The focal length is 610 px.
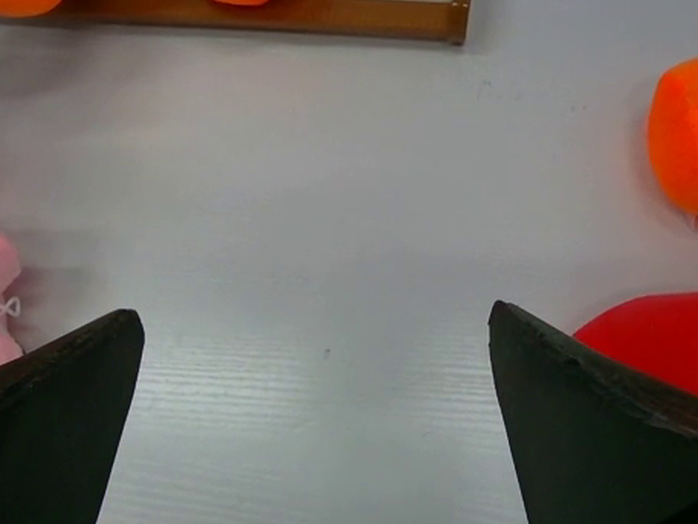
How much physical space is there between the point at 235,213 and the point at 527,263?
0.592 ft

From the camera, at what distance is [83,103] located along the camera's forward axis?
1.393ft

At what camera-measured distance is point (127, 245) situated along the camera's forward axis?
38.5cm

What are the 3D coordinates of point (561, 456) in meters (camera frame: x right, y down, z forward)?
(0.036, 0.033, 0.105)

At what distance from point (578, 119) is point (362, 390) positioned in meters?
0.21

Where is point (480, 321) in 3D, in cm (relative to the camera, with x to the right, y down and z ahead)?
(7.4, 3.3, 34.3)

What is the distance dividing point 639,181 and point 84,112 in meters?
0.37

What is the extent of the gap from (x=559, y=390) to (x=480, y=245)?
0.841 feet

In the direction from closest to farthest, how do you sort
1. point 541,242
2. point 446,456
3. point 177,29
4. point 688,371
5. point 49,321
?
point 688,371 < point 446,456 < point 541,242 < point 49,321 < point 177,29

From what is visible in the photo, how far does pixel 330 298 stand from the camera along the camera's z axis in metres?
0.36

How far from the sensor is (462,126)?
38.1 centimetres

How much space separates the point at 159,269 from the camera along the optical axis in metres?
0.38

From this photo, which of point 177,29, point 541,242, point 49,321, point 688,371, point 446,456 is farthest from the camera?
point 177,29

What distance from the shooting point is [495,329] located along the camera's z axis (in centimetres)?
14.8

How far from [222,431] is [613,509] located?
0.28 meters

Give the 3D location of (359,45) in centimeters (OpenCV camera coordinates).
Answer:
(0.7, -14.9, 40.9)

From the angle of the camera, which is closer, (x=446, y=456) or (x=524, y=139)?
(x=446, y=456)

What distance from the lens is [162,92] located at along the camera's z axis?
1.371 feet

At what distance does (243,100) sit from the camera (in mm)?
408

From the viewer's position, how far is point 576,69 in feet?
1.26

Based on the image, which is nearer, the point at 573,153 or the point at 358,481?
the point at 358,481

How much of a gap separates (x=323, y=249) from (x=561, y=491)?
0.27 metres
